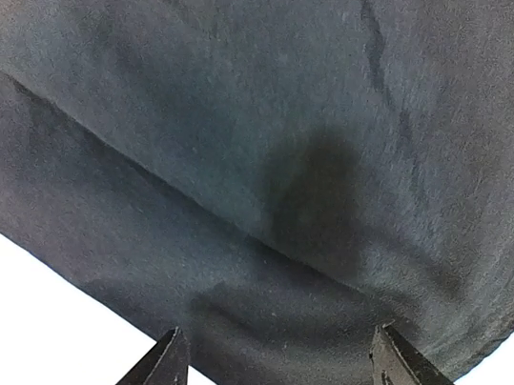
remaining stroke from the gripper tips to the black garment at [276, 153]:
75 mm
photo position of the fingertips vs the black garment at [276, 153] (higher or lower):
Lower
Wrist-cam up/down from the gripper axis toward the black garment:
Up
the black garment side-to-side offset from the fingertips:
1 mm left
